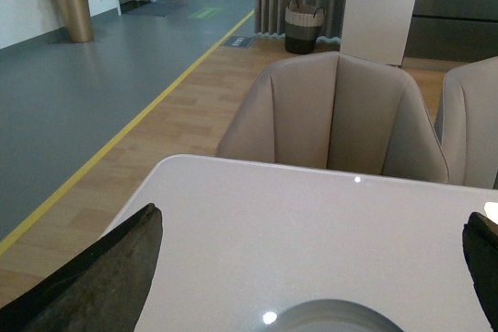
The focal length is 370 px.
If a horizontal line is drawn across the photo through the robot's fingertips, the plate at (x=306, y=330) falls below it.
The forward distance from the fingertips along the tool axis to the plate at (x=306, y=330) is 0.19 m.
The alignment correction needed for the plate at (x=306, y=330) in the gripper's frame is 0.02 m right and 0.34 m down.
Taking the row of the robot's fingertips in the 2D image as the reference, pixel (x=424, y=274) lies below it.
